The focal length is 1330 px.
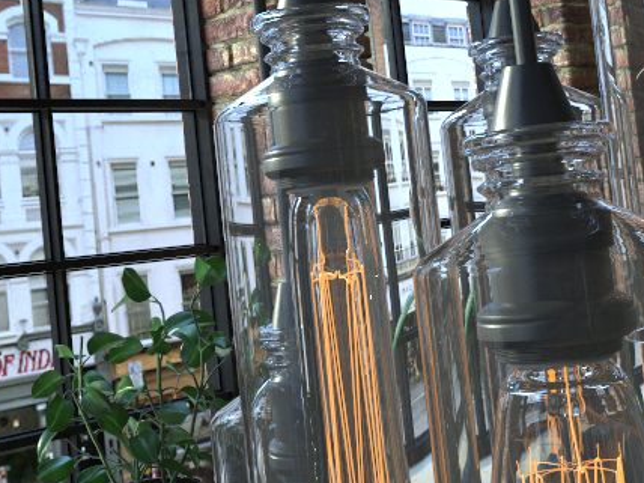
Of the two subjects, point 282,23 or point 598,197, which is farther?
point 282,23

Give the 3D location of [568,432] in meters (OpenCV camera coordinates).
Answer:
(0.06, 0.05, 0.34)

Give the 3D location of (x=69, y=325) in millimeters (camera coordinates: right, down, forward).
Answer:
(-526, 173, 2821)

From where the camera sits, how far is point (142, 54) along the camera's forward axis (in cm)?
304

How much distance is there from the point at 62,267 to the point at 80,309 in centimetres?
12

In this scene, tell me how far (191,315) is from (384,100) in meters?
2.28

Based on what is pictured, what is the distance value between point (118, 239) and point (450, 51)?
138 cm

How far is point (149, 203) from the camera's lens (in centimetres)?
303

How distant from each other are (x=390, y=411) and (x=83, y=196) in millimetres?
2515

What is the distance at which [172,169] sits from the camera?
3.09m

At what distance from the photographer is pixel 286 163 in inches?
17.6

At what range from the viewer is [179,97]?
3118 millimetres

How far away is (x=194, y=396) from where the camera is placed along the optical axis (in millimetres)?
2782

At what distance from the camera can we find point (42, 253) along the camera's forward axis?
2.81m

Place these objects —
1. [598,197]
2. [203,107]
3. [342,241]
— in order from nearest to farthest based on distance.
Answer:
[598,197] < [342,241] < [203,107]

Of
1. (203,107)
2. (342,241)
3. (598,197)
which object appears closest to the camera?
(598,197)

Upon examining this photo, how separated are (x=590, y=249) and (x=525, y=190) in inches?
1.2

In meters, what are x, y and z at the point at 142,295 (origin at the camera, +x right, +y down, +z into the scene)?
(-0.38, 0.11, 2.83)

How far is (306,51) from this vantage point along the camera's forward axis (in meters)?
0.47

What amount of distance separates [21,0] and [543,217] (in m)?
2.61

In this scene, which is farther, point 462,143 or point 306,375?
point 306,375

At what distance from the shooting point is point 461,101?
152 inches
